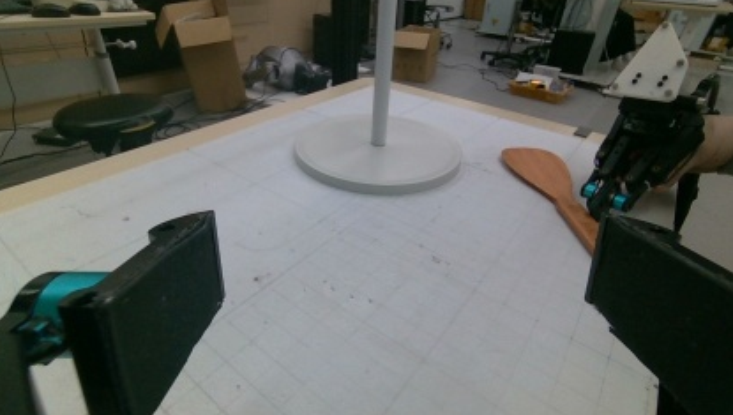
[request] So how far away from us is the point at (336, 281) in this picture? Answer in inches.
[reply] Roughly 11.7 in.
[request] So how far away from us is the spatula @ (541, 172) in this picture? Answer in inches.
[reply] Roughly 17.9 in.
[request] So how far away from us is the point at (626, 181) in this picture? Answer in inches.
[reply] Roughly 14.5 in.
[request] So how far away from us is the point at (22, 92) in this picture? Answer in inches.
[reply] Roughly 66.4 in.
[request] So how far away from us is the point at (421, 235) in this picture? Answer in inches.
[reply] Roughly 13.8 in.
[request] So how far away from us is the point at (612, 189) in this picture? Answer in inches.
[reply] Roughly 14.7 in.
